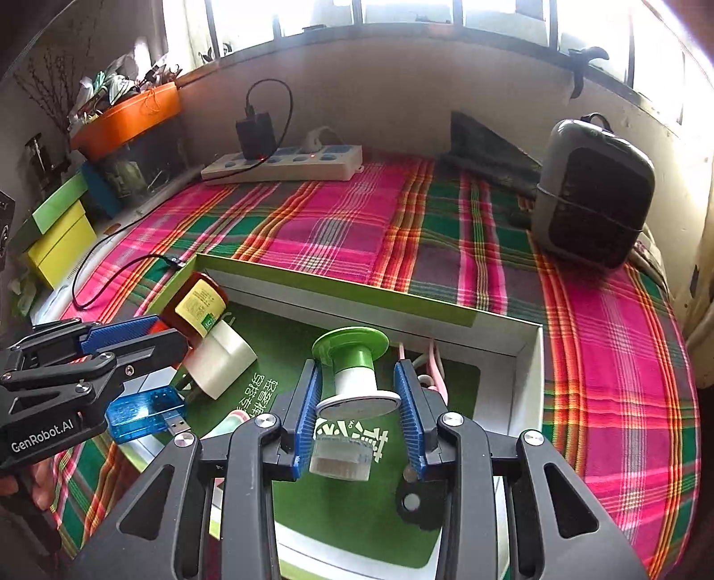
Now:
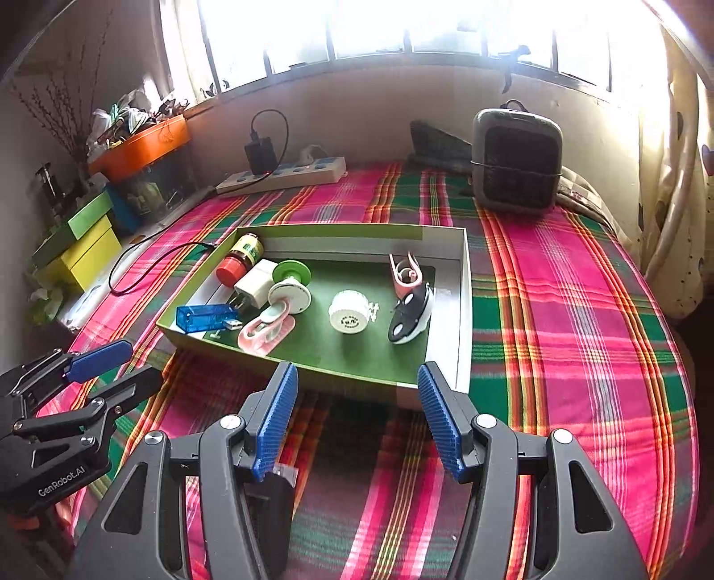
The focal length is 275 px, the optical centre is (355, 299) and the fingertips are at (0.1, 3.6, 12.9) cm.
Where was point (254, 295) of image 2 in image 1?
[206, 385]
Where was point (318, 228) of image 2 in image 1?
[308, 276]
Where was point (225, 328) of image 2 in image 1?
[166, 430]
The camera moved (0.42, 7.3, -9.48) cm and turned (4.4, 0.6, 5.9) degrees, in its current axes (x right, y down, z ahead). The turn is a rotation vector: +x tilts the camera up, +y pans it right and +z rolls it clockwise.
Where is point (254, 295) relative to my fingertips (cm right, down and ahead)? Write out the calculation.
Match in image 1: (206, 385)
Lens distortion: too large to triangulate
Depth by eye ≈ 22.3 cm
Right of the camera ≈ -8.6 cm
Down from the camera ≈ -0.4 cm
Offset = (right, down, depth) - fingertips = (-8.6, -0.4, 22.3) - (0.1, 3.6, 12.9) = (-8.7, -4.0, 9.4) cm
Would closing now pinch that exact spot? no
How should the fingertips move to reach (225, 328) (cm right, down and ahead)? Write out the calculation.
Match in image 1: (166, 430)
Lens distortion: too large to triangulate
Depth by eye ≈ 21.2 cm
Right of the camera ≈ -11.0 cm
Down from the camera ≈ 2.4 cm
Offset = (right, down, depth) - fingertips = (-11.0, 2.4, 21.2) - (0.1, 3.6, 12.9) = (-11.1, -1.2, 8.3) cm
Would closing now pinch that exact spot? no
